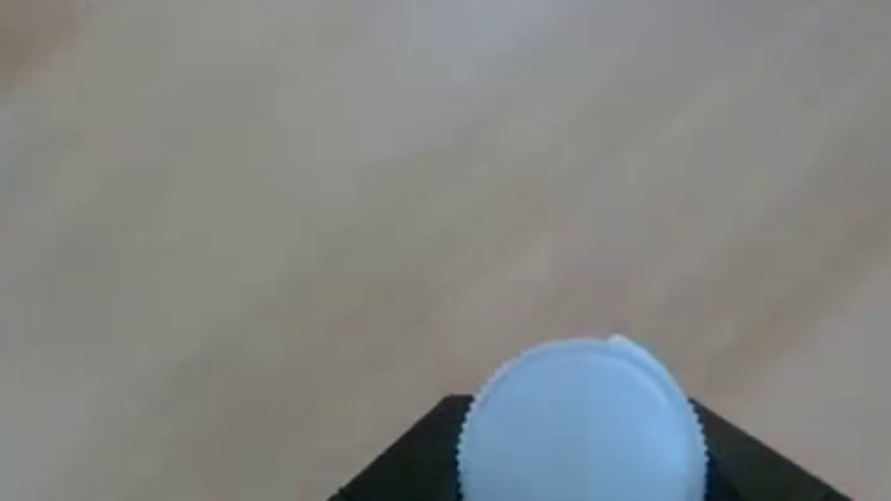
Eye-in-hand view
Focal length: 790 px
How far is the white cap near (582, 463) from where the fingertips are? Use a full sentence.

Measured from the fingertips, the white cap near (582, 463) is 1.2 in away.

